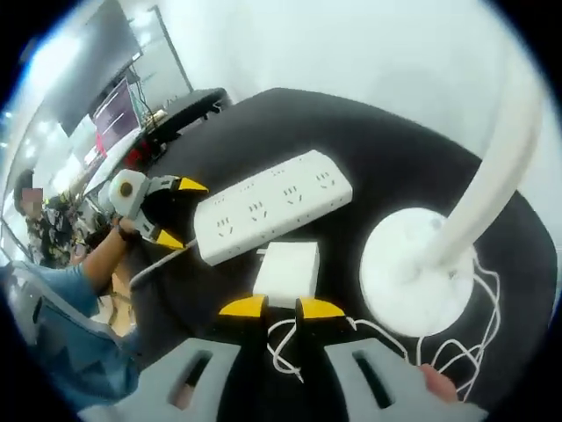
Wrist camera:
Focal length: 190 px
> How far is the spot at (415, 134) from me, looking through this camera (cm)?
I'd say 28.3 cm.
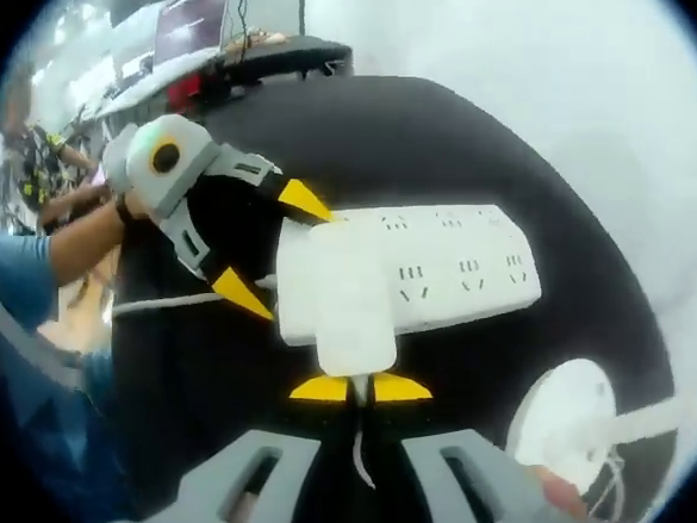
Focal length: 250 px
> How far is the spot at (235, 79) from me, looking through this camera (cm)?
I'd say 87.7 cm.
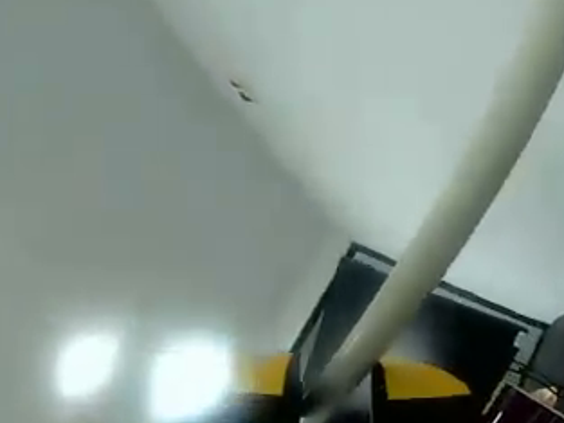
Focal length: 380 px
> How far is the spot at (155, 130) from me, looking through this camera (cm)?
I'd say 158.3 cm.
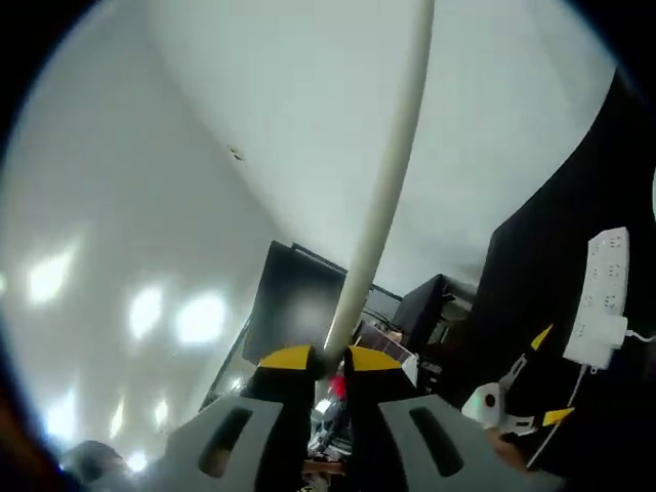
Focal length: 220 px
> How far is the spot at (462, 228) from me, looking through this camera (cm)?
I'd say 82.0 cm.
